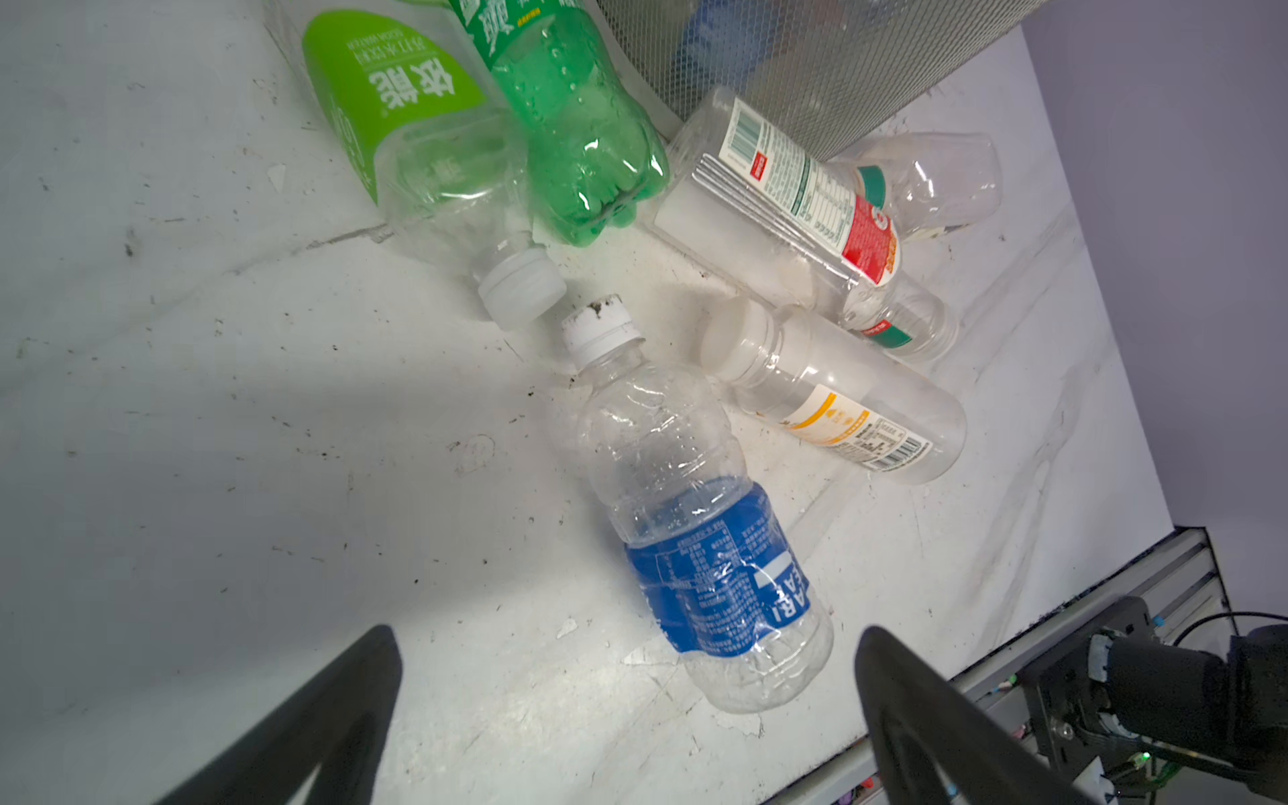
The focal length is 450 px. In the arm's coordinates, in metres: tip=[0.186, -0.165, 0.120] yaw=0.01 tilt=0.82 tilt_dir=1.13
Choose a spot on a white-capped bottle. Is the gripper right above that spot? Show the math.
White-capped bottle: pixel (744, 624)
Spot straight below the gripper: (516, 589)
Error right in the picture ≈ 0.072 m
Error up in the picture ≈ -0.009 m
Picture right, in the arm's axes = (cos(yaw), sin(yaw)) = (cos(0.01), sin(0.01)) = (1.000, 0.010)
Picture up, in the arm's axes = (-sin(yaw), cos(yaw)) = (-0.010, 1.000)
Move = error right × picture right + error up × picture up = 0.072 × (1.000, 0.010) + (-0.009) × (-0.010, 1.000) = (0.072, -0.008) m
Goal = tip + move = (0.186, -0.165) + (0.072, -0.008) = (0.258, -0.173) m
Length of the move = √(0.072² + (-0.008)²) = 0.072 m
Lined up (within 0.02 m)? 0.072 ≥ 0.02, so no
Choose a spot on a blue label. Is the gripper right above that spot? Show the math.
Blue label: pixel (722, 579)
Spot straight below the gripper: (516, 589)
Error right in the picture ≈ 0.062 m
Error up in the picture ≈ 0.006 m
Picture right, in the arm's axes = (cos(yaw), sin(yaw)) = (cos(0.01), sin(0.01)) = (1.000, 0.010)
Picture up, in the arm's axes = (-sin(yaw), cos(yaw)) = (-0.010, 1.000)
Move = error right × picture right + error up × picture up = 0.062 × (1.000, 0.010) + 0.006 × (-0.010, 1.000) = (0.062, 0.007) m
Goal = tip + move = (0.186, -0.165) + (0.062, 0.007) = (0.248, -0.158) m
Length of the move = √(0.062² + 0.007²) = 0.062 m
Lined up (within 0.02 m)? 0.062 ≥ 0.02, so no
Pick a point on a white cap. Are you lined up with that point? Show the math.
White cap: pixel (601, 328)
Spot straight below the gripper: (516, 589)
Error right in the picture ≈ 0.019 m
Error up in the picture ≈ 0.097 m
Picture right, in the arm's axes = (cos(yaw), sin(yaw)) = (cos(0.01), sin(0.01)) = (1.000, 0.010)
Picture up, in the arm's axes = (-sin(yaw), cos(yaw)) = (-0.010, 1.000)
Move = error right × picture right + error up × picture up = 0.019 × (1.000, 0.010) + 0.097 × (-0.010, 1.000) = (0.018, 0.097) m
Goal = tip + move = (0.186, -0.165) + (0.018, 0.097) = (0.204, -0.068) m
Length of the move = √(0.018² + 0.097²) = 0.099 m
Lined up (within 0.02 m)? 0.099 ≥ 0.02, so no
